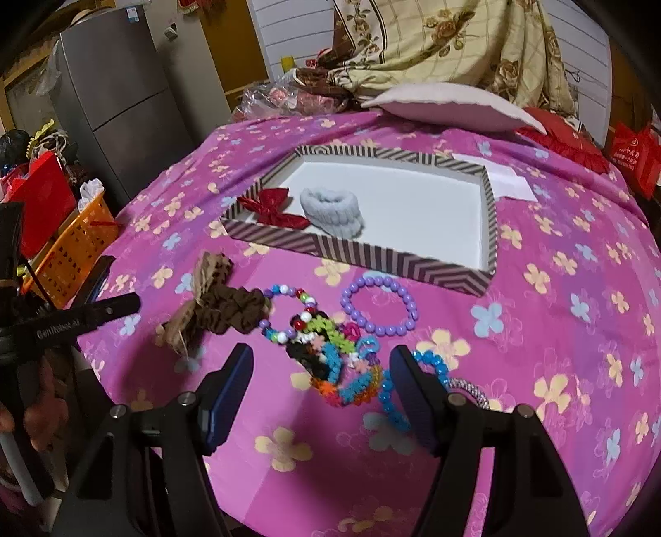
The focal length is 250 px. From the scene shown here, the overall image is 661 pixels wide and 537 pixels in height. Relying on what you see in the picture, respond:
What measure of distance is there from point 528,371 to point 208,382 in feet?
0.784

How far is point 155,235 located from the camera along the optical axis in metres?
0.402

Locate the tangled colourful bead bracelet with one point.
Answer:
(331,364)

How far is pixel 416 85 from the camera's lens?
42.4 centimetres

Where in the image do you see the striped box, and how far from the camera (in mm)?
[397, 258], 226 mm

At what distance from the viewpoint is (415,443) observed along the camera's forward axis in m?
0.150

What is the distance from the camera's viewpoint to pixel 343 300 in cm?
23.7

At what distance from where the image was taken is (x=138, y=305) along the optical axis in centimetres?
17.9

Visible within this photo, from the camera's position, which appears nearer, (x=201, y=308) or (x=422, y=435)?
(x=422, y=435)

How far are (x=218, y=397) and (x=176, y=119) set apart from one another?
1.639 meters

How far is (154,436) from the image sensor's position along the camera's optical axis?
0.189ft

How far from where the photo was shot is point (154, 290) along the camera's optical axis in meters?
0.311

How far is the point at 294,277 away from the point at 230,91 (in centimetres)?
149.1

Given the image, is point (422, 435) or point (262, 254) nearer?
point (422, 435)

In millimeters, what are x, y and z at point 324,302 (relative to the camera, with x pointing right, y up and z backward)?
(6, -19, -247)

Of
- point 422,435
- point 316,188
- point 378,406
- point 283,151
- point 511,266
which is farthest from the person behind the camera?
point 283,151

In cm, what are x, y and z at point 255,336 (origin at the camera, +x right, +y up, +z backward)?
(-6.2, -5.2, -23.7)

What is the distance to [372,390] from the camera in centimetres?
18.0

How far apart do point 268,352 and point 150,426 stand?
163 millimetres
